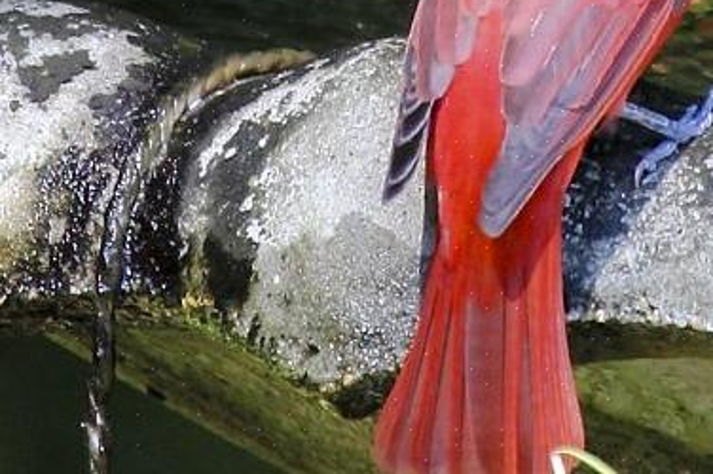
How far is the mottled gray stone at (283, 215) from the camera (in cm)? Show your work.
Edge pixels: (327, 57), (327, 389)
True span ≈ 6.5 cm
Span in pixels = 389 - 57 = 332 px
Focal length ≈ 23310 px
Distance = focal length × true span / span in pixels = 23310 × 6.5 / 332 = 456.4 cm
